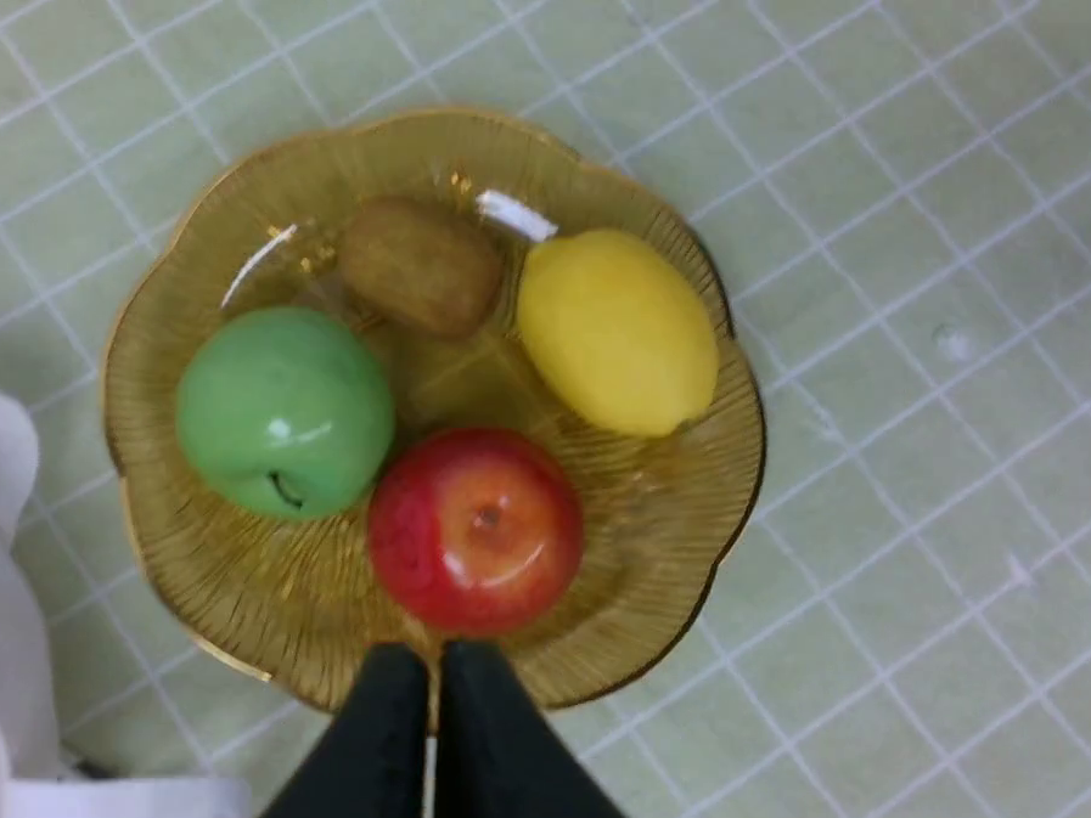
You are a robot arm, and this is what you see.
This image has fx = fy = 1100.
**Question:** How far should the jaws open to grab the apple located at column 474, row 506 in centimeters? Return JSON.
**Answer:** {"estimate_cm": 7.3}

